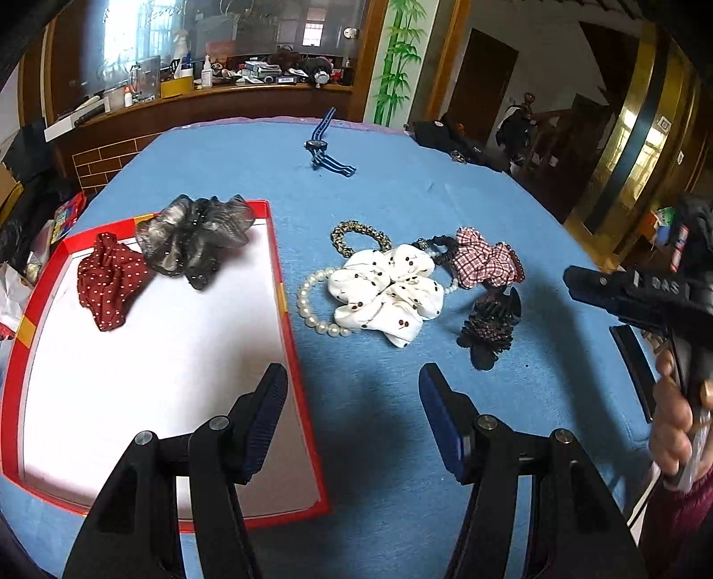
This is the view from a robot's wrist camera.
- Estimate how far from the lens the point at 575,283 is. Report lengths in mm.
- 167 mm
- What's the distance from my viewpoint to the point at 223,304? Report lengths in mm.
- 194 mm
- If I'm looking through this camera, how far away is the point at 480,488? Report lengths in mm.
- 49 mm
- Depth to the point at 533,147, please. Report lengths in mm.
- 2248 mm
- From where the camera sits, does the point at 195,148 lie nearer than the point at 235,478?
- No
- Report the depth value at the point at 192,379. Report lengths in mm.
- 154 mm
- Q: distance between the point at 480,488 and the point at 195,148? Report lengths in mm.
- 588 mm
